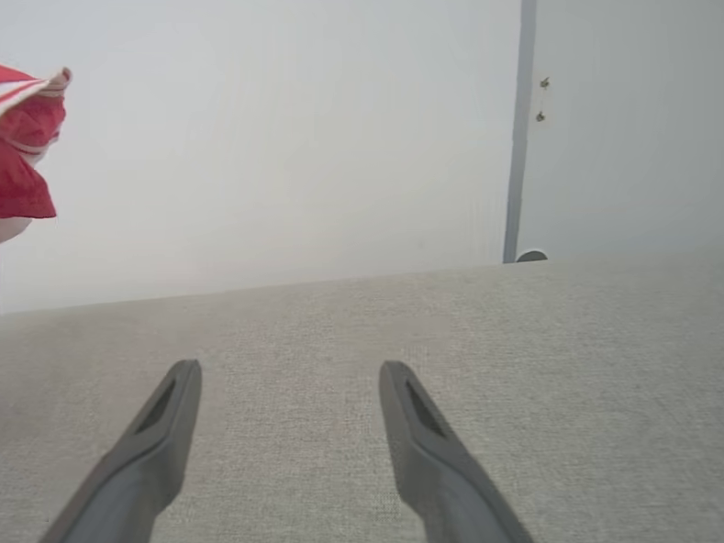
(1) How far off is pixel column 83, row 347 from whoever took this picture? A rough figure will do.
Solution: around 34 cm
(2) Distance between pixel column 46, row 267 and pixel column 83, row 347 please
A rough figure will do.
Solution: around 33 cm
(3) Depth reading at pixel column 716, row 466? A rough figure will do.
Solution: around 21 cm
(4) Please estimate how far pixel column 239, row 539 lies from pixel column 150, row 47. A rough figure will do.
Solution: around 52 cm
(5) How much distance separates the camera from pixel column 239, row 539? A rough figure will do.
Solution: around 19 cm
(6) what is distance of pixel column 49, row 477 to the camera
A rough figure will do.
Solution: around 22 cm
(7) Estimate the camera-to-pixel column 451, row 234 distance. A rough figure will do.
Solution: around 61 cm
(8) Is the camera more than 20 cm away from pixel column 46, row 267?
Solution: yes
